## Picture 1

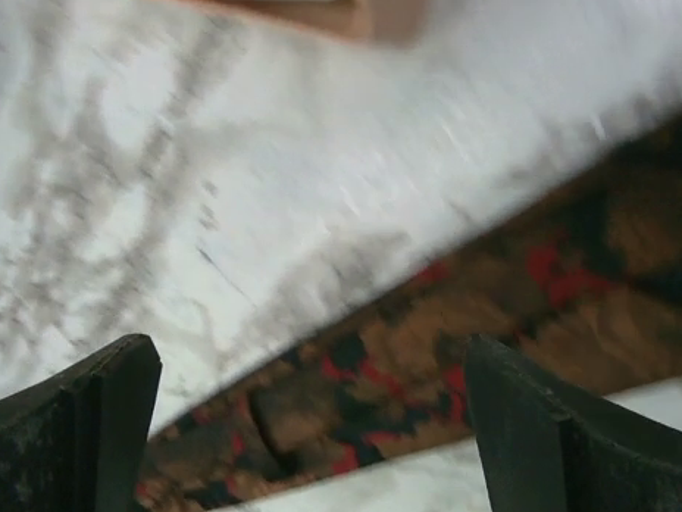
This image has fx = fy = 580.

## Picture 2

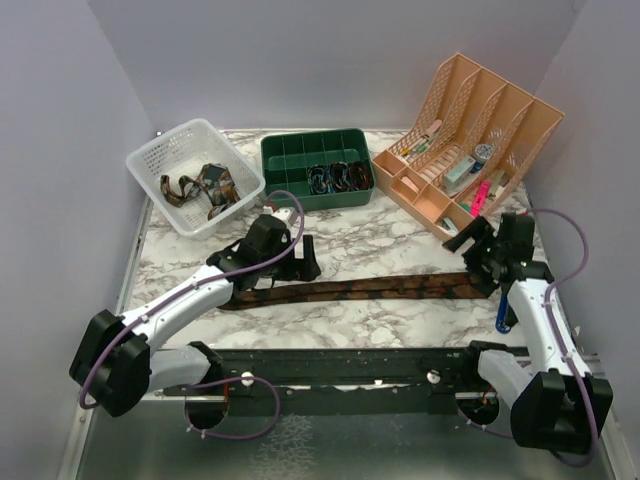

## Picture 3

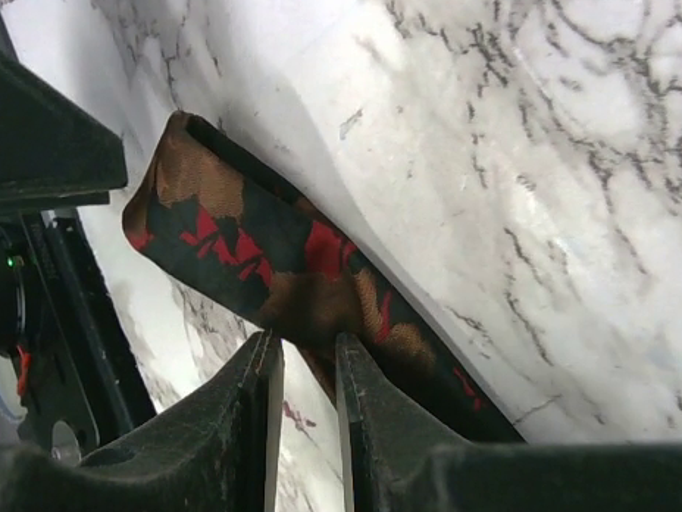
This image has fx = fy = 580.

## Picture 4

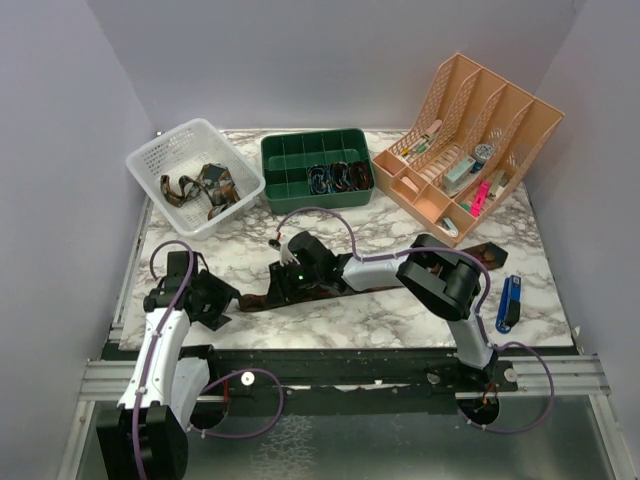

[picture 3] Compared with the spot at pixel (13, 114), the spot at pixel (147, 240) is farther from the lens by 23 millimeters.
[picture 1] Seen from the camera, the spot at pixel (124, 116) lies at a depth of 291 millimeters.
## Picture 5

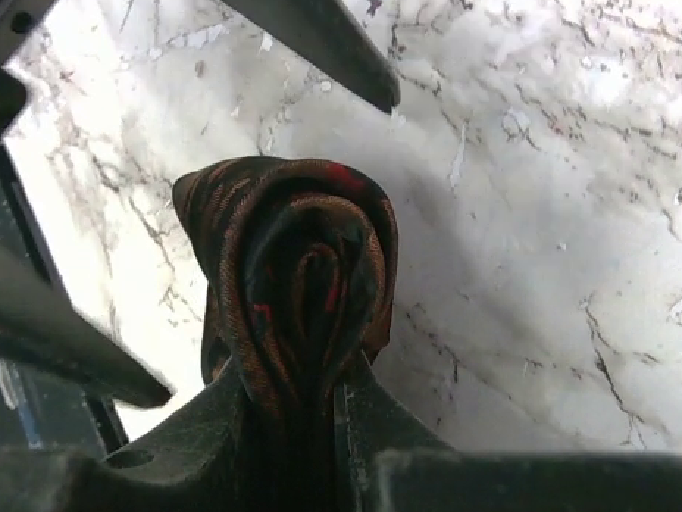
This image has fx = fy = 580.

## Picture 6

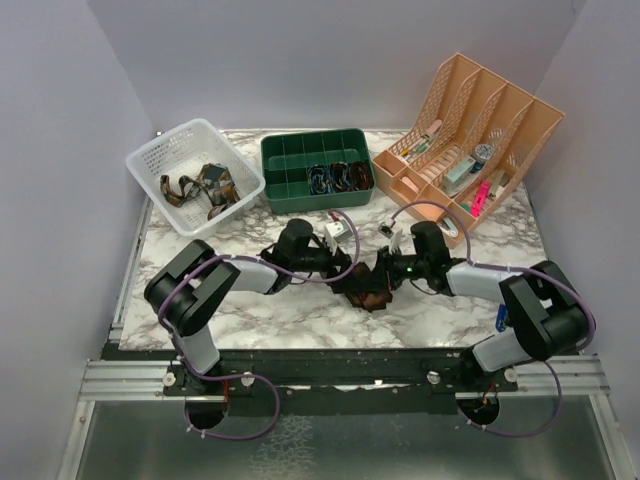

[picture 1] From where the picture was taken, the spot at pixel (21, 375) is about 412 millimeters away.
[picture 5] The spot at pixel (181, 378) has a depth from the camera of 238 millimeters.
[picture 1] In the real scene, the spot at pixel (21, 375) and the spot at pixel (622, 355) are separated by 399 millimeters, point to point.
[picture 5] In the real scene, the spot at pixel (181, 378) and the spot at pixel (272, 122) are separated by 112 millimeters, point to point.
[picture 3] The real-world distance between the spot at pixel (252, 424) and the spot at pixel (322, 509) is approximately 75 millimeters.
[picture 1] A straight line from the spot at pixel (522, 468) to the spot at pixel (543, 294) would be 107 millimeters long.
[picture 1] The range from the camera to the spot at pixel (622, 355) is 193 millimeters.
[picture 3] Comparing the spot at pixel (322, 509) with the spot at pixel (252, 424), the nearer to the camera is the spot at pixel (252, 424).
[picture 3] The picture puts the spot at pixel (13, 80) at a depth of 126 millimeters.
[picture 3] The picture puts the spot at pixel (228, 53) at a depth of 179 millimeters.
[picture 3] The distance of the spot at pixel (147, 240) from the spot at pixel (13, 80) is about 47 millimeters.
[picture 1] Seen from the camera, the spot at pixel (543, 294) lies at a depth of 200 millimeters.
